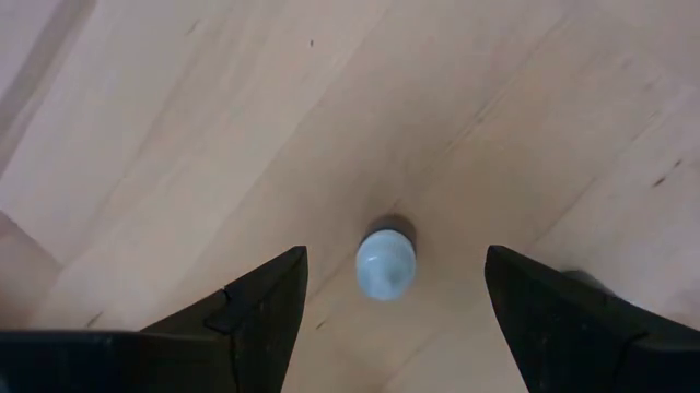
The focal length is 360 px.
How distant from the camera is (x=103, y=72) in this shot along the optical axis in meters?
0.137

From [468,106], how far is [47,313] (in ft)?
0.668

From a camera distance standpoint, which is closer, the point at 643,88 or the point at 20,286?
the point at 643,88

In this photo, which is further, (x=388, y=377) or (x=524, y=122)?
(x=388, y=377)

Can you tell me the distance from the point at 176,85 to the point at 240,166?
0.039 m

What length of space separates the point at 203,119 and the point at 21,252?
0.358ft

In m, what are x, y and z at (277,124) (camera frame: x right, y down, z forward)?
(-0.028, -0.028, 0.132)

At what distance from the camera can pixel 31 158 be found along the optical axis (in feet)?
0.487

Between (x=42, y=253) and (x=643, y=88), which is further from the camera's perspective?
(x=42, y=253)

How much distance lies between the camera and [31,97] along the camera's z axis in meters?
0.144

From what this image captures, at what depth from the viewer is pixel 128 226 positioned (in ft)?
0.485

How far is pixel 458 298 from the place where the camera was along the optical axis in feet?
0.441

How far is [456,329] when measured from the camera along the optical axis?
137mm

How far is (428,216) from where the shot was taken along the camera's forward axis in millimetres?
130

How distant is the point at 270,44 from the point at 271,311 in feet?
0.318

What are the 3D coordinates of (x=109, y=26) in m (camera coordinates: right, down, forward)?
(-0.093, -0.067, 0.134)

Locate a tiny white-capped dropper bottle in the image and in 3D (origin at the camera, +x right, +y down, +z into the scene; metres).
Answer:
(385, 265), at (0.010, 0.020, 0.106)

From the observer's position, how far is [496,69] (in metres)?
0.118
